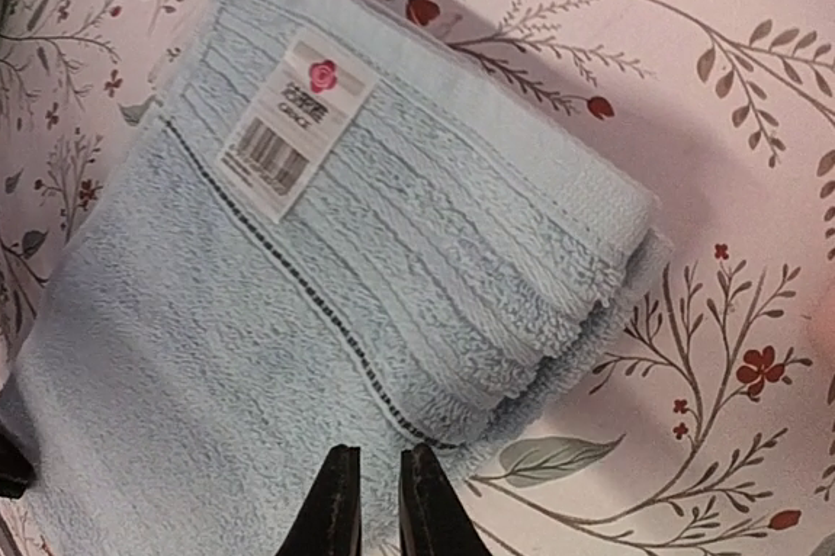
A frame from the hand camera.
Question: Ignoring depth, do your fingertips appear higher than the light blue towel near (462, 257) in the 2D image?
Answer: Nope.

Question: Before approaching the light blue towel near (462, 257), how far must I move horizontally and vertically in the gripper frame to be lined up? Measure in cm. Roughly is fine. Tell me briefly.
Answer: Shift 2 centimeters right and 3 centimeters up.

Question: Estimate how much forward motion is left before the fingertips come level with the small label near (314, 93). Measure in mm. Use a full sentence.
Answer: Projected onto the approach axis, the distance from the fingertips to the small label near (314, 93) comes to 73 millimeters.

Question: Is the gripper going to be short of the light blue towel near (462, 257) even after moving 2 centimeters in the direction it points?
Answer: Yep

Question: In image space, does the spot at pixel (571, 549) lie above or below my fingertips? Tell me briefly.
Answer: In the shot, the spot at pixel (571, 549) is below the fingertips.

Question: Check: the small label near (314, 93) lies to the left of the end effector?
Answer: Yep

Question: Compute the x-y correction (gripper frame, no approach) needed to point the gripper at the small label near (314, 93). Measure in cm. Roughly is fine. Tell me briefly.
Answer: Shift 2 centimeters left and 6 centimeters up.

